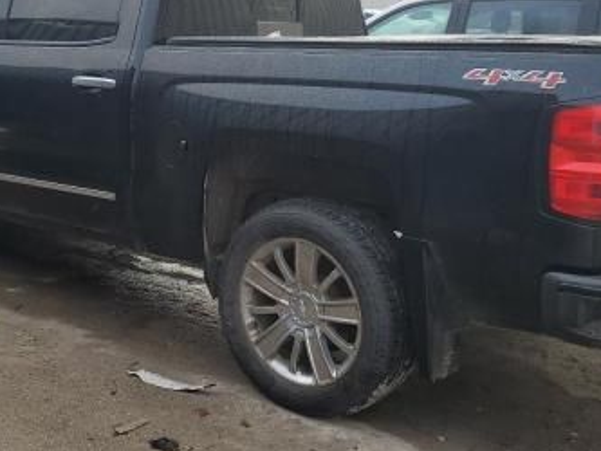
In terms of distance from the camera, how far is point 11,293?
5222 millimetres

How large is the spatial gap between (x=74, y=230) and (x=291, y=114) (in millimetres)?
1566

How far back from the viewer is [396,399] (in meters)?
4.13

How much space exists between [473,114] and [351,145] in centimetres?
51

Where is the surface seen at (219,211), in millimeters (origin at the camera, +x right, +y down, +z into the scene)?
(-359, -60, 4080)

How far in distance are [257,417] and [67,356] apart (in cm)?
107

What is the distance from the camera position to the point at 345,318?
370 cm

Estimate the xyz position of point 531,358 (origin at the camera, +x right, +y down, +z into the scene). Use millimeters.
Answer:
(1161, 665, 4806)

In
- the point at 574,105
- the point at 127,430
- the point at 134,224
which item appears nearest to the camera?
the point at 574,105

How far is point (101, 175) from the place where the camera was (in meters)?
4.37

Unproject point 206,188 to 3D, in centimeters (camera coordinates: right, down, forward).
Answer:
(-41, -16, 406)

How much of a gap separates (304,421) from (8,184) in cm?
212

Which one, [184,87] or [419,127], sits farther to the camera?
[184,87]

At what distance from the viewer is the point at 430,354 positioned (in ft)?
11.6

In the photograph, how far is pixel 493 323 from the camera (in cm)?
345

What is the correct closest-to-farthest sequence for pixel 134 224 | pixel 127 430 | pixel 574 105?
pixel 574 105 → pixel 127 430 → pixel 134 224

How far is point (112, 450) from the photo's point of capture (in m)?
3.48

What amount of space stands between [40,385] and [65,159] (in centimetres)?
113

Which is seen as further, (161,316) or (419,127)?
(161,316)

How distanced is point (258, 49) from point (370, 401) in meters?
1.50

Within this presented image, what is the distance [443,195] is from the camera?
3346mm

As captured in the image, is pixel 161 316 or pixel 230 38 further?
pixel 161 316

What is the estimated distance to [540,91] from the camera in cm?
309
